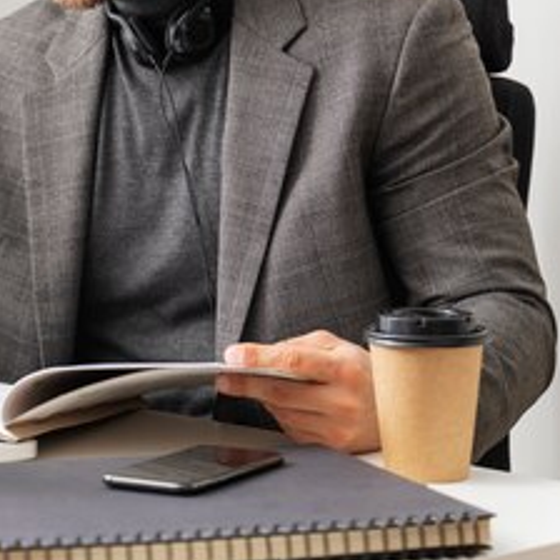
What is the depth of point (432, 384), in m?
2.019
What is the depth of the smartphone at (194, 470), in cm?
194.0
